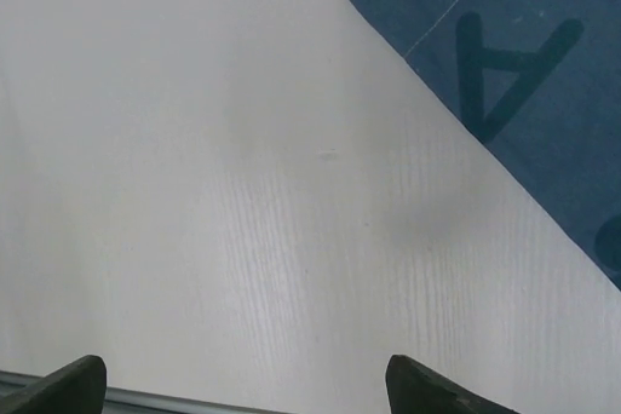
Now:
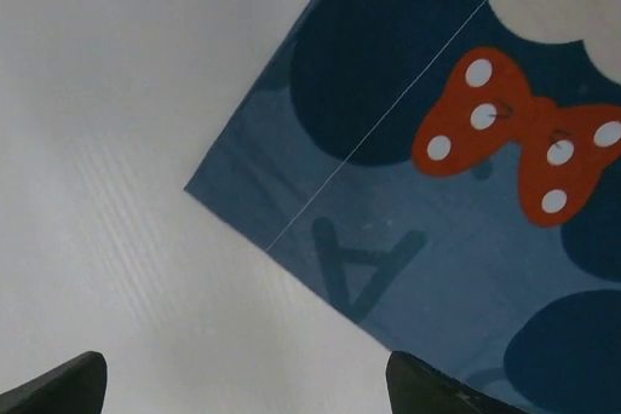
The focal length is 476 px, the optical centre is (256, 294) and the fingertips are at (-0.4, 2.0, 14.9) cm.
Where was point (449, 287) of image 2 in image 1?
[602, 93]
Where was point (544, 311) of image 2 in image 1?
out of view
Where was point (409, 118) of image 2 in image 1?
out of view
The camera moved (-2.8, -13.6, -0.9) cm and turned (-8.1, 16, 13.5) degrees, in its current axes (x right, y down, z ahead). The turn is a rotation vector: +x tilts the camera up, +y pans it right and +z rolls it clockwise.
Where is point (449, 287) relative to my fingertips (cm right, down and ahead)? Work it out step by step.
Same point in image 1: (602, 93)
Lens distortion: small
With the camera's turn undone = (602, 93) rotated by (8.1, -16, -13.5) degrees = (391, -16)
Disparity in y = -16 - 287 = -303 px
Pixels from centre = -16 - 294 = -310 px
Depth = (focal length * move down - pixels from centre * move ahead) / disparity = (476 * (-13.6) - (-310) * (-0.9)) / (-303) = (-6473.6 - 279) / (-303) = -6752.6 / (-303) = 22.3 cm
Right of the camera = (x - centre x) * depth / focal length = (449 - 256) * 22.3 / 476 = 9.0 cm
Down from the camera = (y - centre y) * depth / focal length = (287 - 294) * 22.3 / 476 = -0.3 cm
Offset = (right, down, depth) - fingertips = (9.0, -0.3, 22.3) - (-0.4, 2.0, 14.9) = (9.4, -2.3, 7.4) cm
Between the fingers? no
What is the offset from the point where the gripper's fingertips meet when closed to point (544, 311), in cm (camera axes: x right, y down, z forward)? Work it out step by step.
Same point in image 1: out of view, so can't triangulate
Estimated depth ≈ 21.9 cm
Right of the camera ≈ 13.4 cm
Down from the camera ≈ 0.8 cm
Offset = (right, down, depth) - fingertips = (13.4, 0.8, 21.9) - (-0.4, 2.0, 14.9) = (13.8, -1.2, 7.0) cm
Between the fingers? no
